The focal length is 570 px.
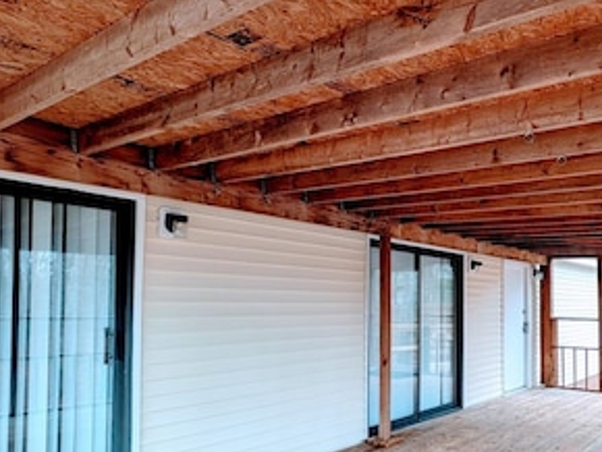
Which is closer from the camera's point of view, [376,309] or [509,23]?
[509,23]

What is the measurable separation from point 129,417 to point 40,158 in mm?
1729

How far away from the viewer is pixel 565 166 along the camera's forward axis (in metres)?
3.59

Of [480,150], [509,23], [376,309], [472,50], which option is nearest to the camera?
[509,23]

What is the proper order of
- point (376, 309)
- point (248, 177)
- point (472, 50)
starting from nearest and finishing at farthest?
point (472, 50)
point (248, 177)
point (376, 309)

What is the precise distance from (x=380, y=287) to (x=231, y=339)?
175 cm

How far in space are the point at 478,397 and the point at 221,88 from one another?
6213 millimetres

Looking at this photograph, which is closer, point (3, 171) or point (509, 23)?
point (509, 23)

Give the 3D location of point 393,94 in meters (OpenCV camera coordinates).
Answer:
(0.47, -0.63, 2.80)

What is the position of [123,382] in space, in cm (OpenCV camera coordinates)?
(-115, 108, 404)

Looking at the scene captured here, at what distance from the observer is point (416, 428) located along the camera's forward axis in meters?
6.16

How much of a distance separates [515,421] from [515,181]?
146 inches

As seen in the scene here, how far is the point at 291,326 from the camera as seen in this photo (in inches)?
201

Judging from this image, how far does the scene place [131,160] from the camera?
4213 millimetres

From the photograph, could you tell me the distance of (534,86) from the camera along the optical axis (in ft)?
7.48

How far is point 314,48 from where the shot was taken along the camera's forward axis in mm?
2444

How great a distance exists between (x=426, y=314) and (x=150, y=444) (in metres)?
3.78

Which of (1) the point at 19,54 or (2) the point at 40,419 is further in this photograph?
(2) the point at 40,419

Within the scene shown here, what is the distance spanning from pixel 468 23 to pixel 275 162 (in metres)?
2.29

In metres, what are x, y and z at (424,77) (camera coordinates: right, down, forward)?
(0.60, -0.68, 2.67)

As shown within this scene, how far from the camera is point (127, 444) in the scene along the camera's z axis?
397cm

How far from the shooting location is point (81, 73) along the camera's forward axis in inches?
102

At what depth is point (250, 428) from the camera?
4645 millimetres
